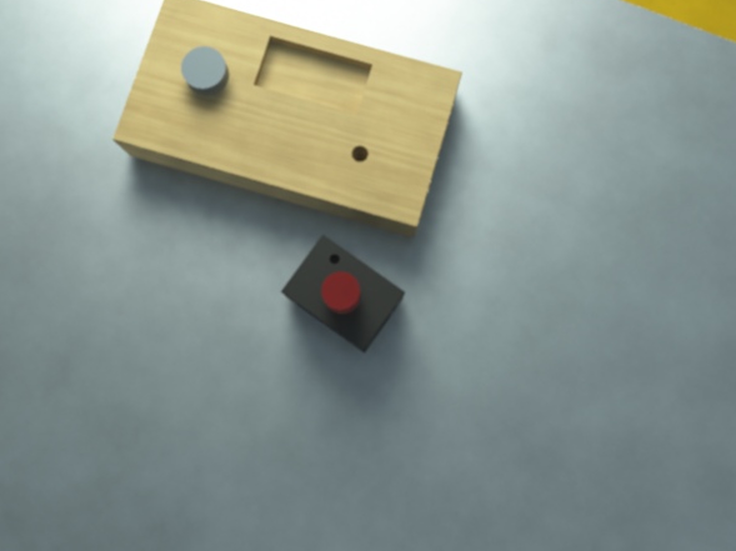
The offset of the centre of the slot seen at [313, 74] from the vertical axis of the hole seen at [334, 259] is 13.3cm.
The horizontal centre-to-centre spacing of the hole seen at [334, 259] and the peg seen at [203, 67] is 15.9cm.
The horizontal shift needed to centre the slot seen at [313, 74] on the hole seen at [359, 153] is 6.6cm.
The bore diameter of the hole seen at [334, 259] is 0.7cm.
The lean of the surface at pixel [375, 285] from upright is 90°.
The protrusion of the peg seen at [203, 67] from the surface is 1.2cm.
